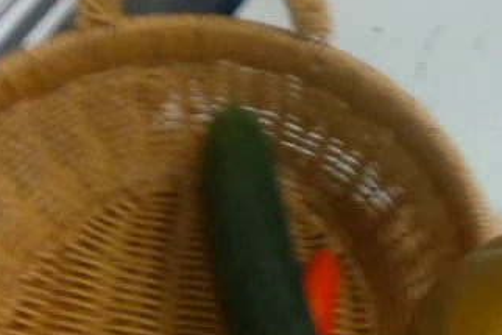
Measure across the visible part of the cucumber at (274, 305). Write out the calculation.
Actual size ≈ 3.3 cm
Opposite edges: (224, 319), (303, 298)
Apparent size = √((303 − 224)² + (319 − 298)²) = 82 px
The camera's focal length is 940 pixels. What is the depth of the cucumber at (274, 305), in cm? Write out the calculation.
Depth = focal length × actual size ÷ apparent size = 940 × 3.3 ÷ 82 = 37.8 cm
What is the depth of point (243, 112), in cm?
42.9
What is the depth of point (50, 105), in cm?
41.5
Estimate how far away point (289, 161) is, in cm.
44.6
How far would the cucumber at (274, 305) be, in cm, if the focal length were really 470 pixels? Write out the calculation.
Depth = focal length × actual size ÷ apparent size = 470 × 3.3 ÷ 82 = 18.9 cm
